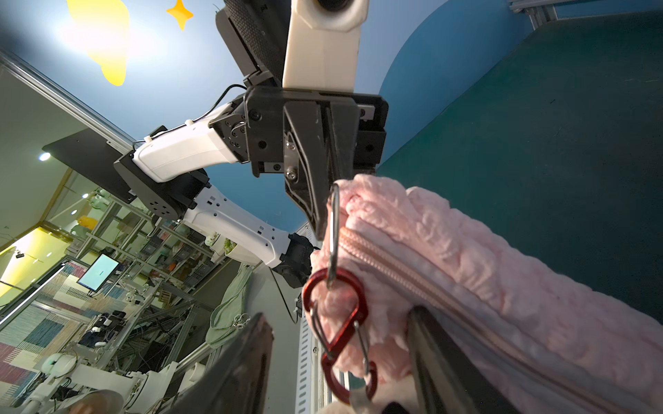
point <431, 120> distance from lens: 69 cm
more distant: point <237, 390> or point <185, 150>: Point <185, 150>
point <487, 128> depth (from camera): 51 cm
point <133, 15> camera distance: 56 cm
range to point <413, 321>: 8 cm
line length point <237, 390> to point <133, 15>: 82 cm
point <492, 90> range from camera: 57 cm
